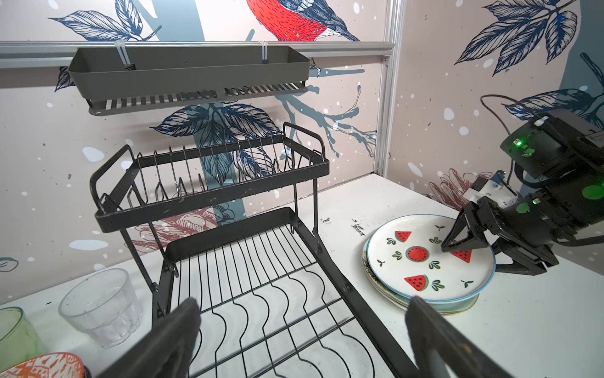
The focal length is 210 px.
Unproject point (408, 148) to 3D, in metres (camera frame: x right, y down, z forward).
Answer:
(0.388, -0.122, 0.766)

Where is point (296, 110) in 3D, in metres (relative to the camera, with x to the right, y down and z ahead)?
(-0.013, -0.213, 0.659)

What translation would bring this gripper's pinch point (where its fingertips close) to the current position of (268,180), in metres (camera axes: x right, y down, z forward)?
(-0.039, -0.055, 0.172)

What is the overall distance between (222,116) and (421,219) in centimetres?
53.9

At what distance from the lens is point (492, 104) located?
51.9 centimetres

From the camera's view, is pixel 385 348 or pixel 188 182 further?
pixel 188 182

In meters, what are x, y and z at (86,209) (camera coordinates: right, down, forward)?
(-0.485, 0.053, 0.480)

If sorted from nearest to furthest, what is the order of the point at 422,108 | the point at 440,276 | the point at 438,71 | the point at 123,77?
the point at 123,77 < the point at 440,276 < the point at 438,71 < the point at 422,108

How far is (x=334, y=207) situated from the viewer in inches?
26.03

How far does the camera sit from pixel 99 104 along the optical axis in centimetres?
32.3

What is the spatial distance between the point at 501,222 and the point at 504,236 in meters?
0.019

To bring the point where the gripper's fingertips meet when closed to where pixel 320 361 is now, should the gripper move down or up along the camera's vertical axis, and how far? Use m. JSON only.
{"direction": "down", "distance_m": 0.184}

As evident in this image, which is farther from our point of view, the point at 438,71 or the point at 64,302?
the point at 438,71

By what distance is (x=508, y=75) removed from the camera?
0.480 m

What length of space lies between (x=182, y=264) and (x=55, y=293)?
25.6 cm

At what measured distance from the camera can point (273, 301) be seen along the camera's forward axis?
1.247ft

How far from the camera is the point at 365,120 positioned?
0.792 meters

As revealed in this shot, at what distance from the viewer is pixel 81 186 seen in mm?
464

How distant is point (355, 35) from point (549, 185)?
0.601m

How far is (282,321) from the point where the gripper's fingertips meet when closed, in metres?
0.302

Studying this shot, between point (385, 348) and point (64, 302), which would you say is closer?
point (385, 348)

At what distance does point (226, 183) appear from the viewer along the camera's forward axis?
62.4 centimetres

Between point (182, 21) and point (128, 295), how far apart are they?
513mm

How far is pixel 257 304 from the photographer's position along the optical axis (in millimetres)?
375

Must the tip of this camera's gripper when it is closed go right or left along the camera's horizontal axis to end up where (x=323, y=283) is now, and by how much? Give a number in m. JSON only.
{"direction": "right", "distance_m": 0.043}

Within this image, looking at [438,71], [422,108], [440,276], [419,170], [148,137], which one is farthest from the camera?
[419,170]

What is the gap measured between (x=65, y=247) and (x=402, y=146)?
39.17 inches
